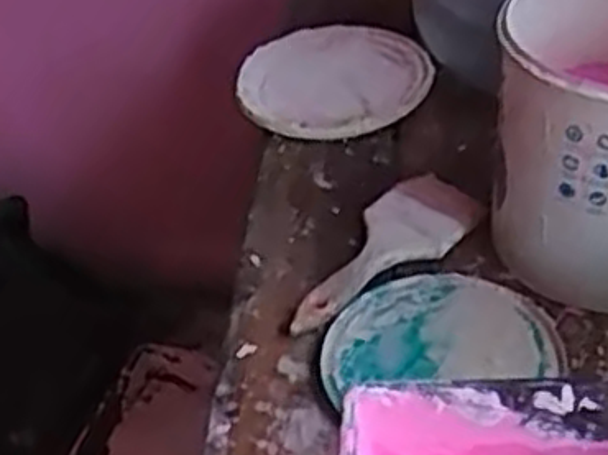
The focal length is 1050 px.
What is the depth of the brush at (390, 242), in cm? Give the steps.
Edges: (289, 333), (467, 195)
Real span across the line of sight ~ 16.9 cm
Apparent span = sqrt((467 - 289)**2 + (333 - 195)**2) = 225 px
Distance from the camera = focal length * real span / apparent span = 1050 * 16.9 / 225 = 78.9 cm
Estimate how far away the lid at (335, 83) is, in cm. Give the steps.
Edges: (235, 81), (434, 81)
Real span across the line of sight ~ 18.3 cm
Apparent span = 434 - 235 = 199 px
Distance from the camera = focal length * real span / apparent span = 1050 * 18.3 / 199 = 96.6 cm
